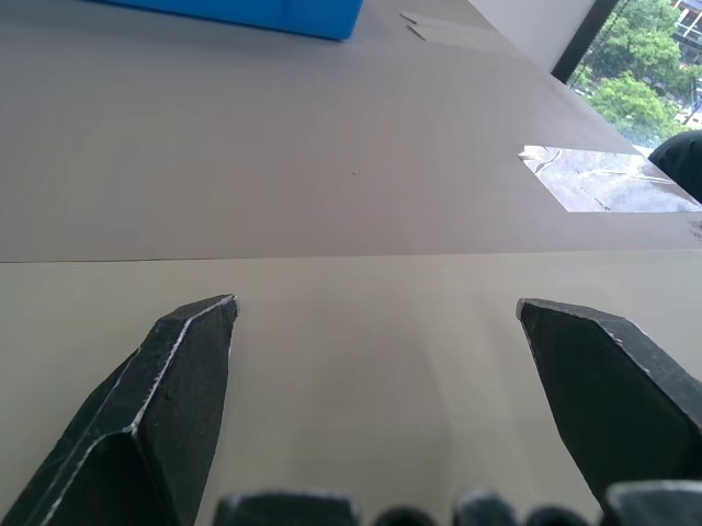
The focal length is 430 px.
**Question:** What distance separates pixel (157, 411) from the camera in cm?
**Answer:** around 6.2 centimetres

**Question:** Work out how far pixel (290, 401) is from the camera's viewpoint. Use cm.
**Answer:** around 10.0 centimetres

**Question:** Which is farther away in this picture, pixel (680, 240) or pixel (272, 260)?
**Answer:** pixel (680, 240)

